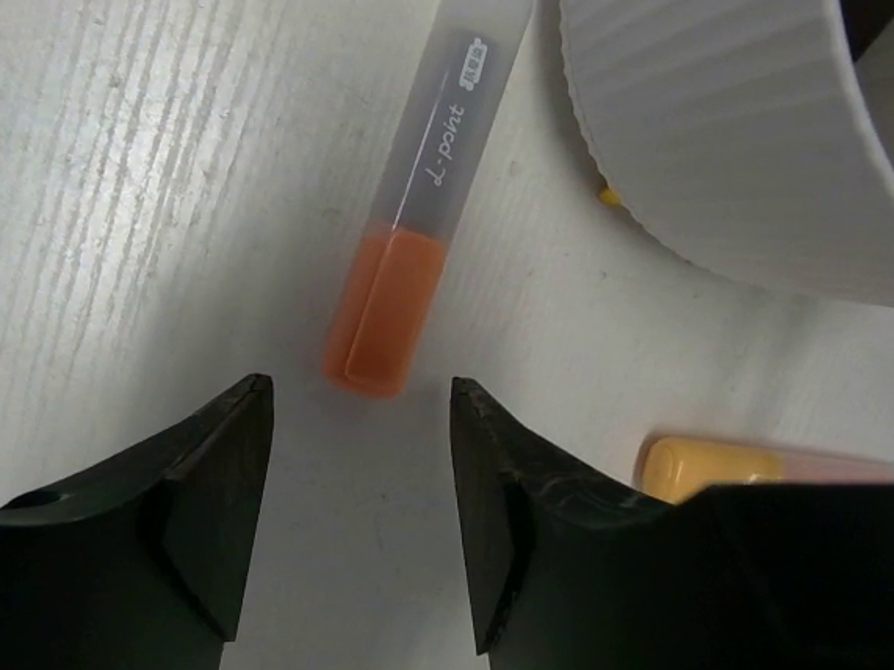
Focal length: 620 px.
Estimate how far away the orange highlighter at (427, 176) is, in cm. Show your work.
Physical size ≈ 2.3 cm
Opposite edges: (388, 163), (468, 191)
Size in the image = √((468 - 388)² + (191 - 163)²) = 85 px
Distance from the camera = focal length × physical size / size in the image = 620 × 2.3 / 85 = 16.8 cm
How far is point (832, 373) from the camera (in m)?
0.216
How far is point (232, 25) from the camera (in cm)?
15.5
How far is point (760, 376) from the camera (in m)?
0.209
